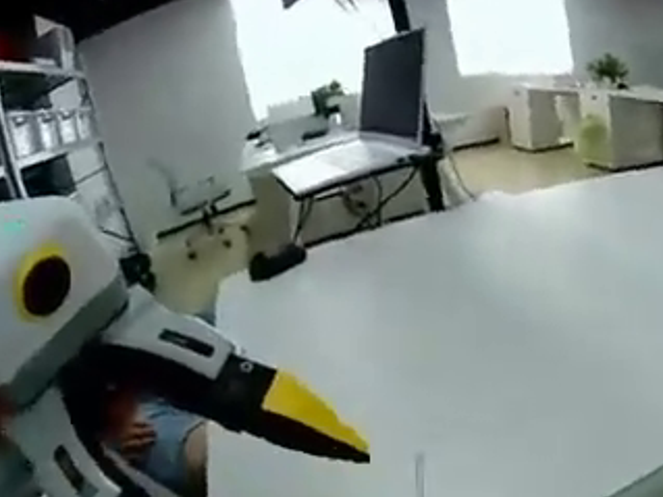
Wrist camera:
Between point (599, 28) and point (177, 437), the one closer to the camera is point (177, 437).
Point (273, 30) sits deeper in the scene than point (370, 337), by 3.6 meters.
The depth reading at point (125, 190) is 4.3 meters.
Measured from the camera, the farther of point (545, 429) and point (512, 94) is point (512, 94).
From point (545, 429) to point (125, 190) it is 4.7 meters.
